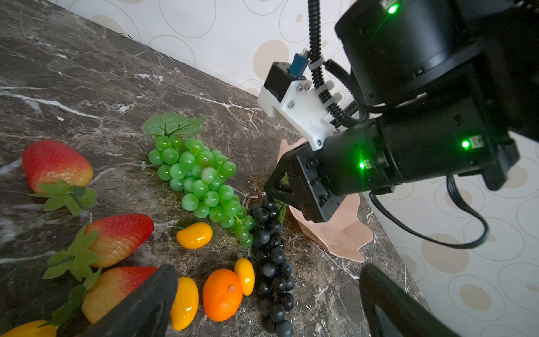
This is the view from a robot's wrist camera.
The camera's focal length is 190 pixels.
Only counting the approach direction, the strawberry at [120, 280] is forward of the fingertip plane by 4 centimeters.
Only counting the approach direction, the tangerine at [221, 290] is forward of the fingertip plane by 6 centimeters.
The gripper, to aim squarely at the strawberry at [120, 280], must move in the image down.
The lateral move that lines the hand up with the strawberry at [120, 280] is 12 centimeters to the left.
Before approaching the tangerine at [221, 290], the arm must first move 4 centimeters to the left and 10 centimeters down.
